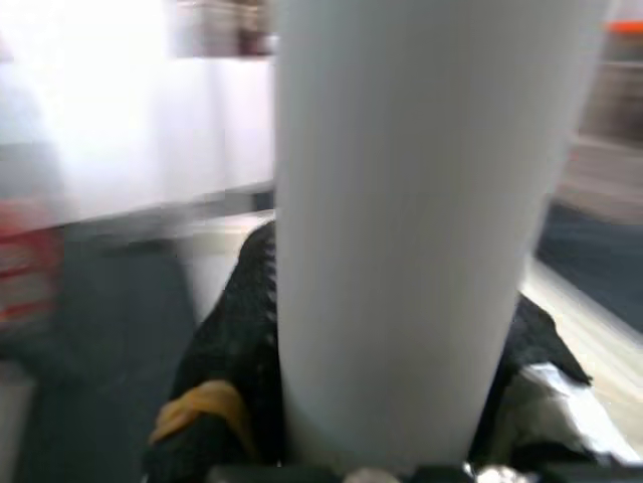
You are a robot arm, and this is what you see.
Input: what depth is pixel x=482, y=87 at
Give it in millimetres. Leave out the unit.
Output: 49
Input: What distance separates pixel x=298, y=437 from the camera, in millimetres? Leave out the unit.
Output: 61
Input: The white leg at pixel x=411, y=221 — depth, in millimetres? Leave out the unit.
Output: 56
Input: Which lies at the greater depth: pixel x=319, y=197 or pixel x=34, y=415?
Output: pixel x=34, y=415
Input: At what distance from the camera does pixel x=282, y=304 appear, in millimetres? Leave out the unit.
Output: 58
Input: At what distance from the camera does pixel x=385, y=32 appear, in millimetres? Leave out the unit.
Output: 47
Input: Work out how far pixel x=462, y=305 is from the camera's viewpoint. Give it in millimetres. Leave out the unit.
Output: 61
